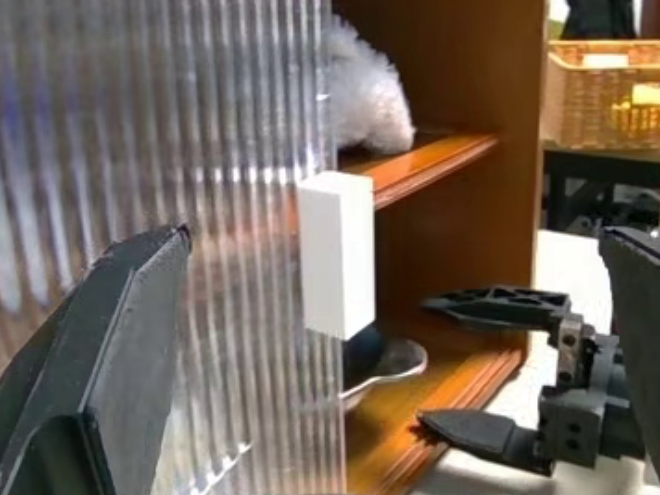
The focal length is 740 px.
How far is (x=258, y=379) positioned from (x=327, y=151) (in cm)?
9.0

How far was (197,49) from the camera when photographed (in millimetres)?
223

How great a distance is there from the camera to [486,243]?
1.628 ft

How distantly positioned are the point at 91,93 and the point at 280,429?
0.499 feet

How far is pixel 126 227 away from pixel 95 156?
0.023 metres

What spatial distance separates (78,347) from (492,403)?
43.5 centimetres

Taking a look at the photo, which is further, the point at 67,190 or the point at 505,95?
the point at 505,95

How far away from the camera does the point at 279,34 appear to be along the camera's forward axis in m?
0.251

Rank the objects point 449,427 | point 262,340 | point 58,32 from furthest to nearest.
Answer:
1. point 449,427
2. point 262,340
3. point 58,32

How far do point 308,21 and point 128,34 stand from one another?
80 mm

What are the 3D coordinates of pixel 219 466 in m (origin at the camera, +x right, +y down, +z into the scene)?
(-0.039, 0.077, 0.264)

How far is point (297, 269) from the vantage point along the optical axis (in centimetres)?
28.1

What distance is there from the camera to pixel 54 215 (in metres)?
0.193

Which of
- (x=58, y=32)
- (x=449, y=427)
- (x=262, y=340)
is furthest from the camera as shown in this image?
(x=449, y=427)

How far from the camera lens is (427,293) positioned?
1.744ft

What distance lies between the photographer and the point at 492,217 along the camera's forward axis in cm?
48.9

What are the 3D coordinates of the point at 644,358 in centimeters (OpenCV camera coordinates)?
(4.2, 1.5, 9.7)

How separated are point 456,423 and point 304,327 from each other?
15.5 cm

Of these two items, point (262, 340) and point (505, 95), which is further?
point (505, 95)

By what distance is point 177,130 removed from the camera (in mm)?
223

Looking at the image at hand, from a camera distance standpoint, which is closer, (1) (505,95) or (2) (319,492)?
(2) (319,492)

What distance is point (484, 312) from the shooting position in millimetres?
415

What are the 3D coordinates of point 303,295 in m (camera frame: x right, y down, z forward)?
(-0.010, 0.019, 0.286)
